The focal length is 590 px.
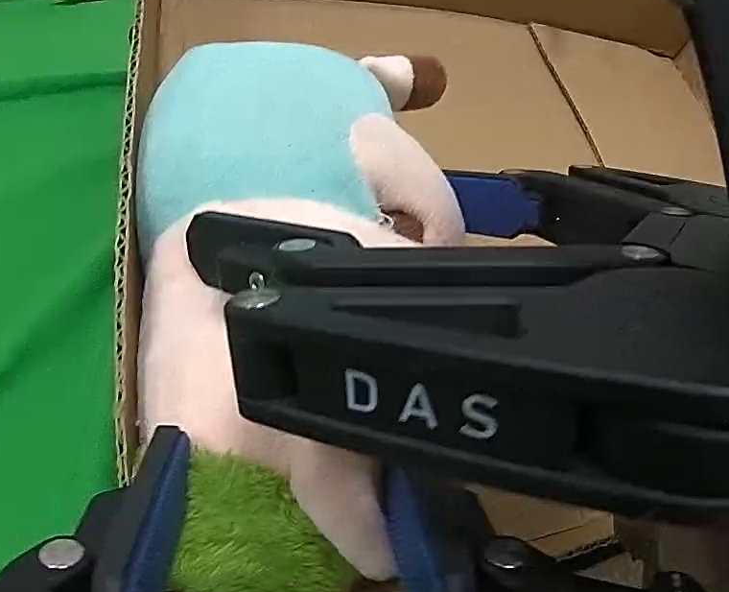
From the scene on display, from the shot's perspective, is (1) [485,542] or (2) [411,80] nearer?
(1) [485,542]

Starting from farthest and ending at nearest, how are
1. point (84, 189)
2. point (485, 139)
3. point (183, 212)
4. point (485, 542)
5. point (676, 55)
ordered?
point (676, 55) > point (84, 189) > point (485, 139) > point (183, 212) > point (485, 542)

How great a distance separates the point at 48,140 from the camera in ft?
1.188

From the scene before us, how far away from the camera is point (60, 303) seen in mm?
264

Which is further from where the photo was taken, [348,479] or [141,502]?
[348,479]

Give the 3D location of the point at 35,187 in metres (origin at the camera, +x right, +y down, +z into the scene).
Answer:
(-0.202, -0.068, 0.322)

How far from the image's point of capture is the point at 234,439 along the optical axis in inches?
4.92

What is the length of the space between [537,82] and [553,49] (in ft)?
0.133

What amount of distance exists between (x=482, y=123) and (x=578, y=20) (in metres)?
0.136

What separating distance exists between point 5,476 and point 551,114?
32.6cm

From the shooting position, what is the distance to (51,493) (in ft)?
0.636

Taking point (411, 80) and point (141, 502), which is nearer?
point (141, 502)

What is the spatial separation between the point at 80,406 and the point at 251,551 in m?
0.146

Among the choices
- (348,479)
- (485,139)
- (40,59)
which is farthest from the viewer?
(40,59)

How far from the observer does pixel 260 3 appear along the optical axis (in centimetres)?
29.4

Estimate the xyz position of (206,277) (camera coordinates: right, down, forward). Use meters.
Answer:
(-0.038, -0.004, 0.140)

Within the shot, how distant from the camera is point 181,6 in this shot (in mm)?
278

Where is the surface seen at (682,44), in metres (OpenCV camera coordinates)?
(0.249, -0.186, 0.375)

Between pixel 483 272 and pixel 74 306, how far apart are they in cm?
23.5

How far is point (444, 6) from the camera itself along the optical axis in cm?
32.5

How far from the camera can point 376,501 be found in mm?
113

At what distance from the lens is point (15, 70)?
1.420 feet

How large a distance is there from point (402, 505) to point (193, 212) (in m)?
0.096
